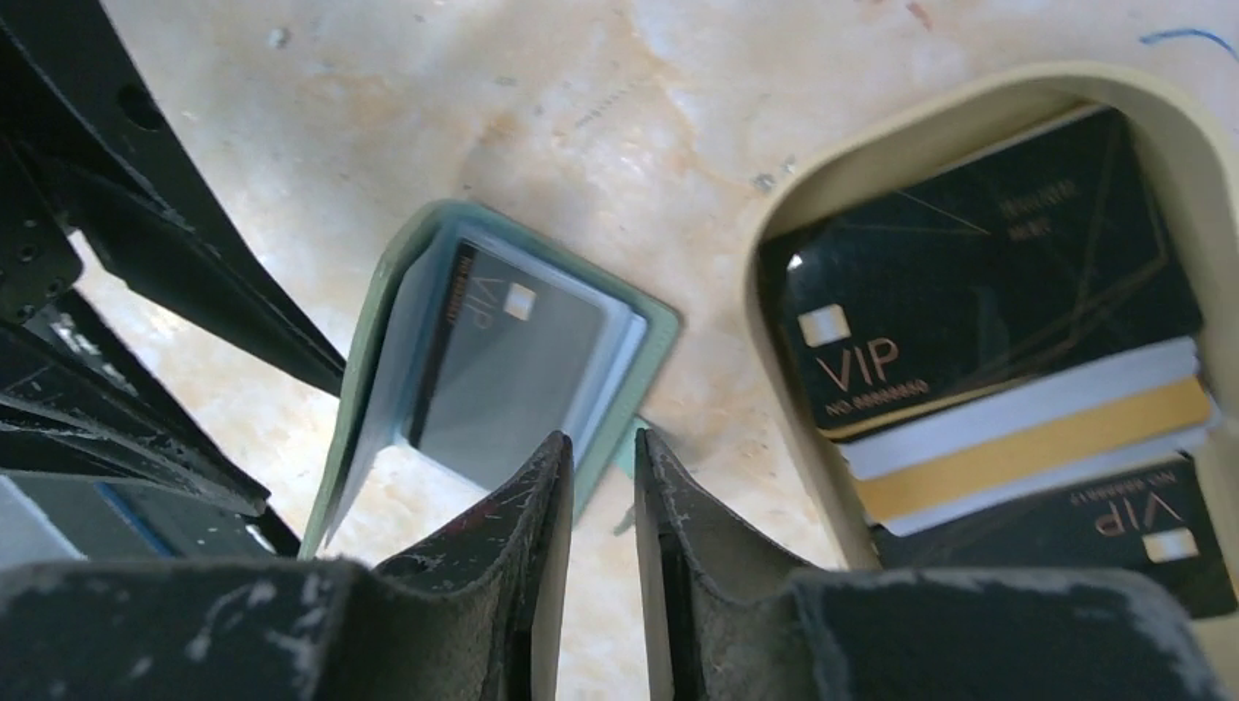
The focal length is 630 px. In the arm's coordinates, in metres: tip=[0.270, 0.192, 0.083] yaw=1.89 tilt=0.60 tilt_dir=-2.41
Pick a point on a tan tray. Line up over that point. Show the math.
Tan tray: pixel (978, 116)
Going straight down, the gripper lands at: (660, 352)
Offset right in the picture ≈ 0.082 m
Offset up in the picture ≈ 0.074 m
Picture right, in the arm's axes = (cos(yaw), sin(yaw)) = (cos(1.89), sin(1.89)) = (-0.314, 0.949)
Picture up, in the arm's axes = (-sin(yaw), cos(yaw)) = (-0.949, -0.314)
Move = offset right × picture right + offset up × picture up = 0.082 × (-0.314, 0.949) + 0.074 × (-0.949, -0.314) = (-0.096, 0.055) m
Goal = tip + move = (0.270, 0.192) + (-0.096, 0.055) = (0.174, 0.247) m
Distance to move = √((-0.096)² + 0.055²) = 0.111 m
Lined up before the move (within 0.02 m)? 0.111 ≥ 0.02, so no
